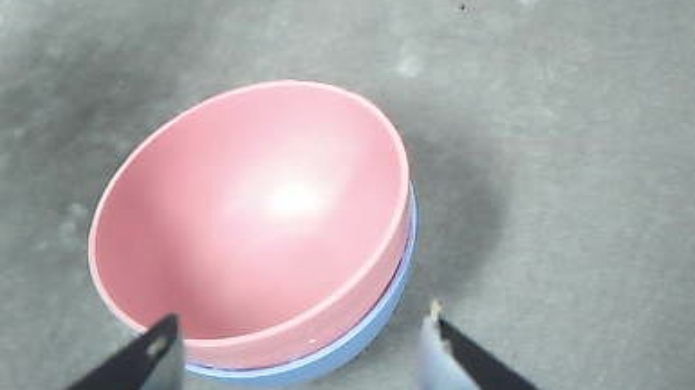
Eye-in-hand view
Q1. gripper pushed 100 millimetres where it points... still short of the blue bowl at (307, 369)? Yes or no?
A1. yes

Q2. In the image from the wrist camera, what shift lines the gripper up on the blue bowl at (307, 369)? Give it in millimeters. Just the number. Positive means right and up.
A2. +2, -122

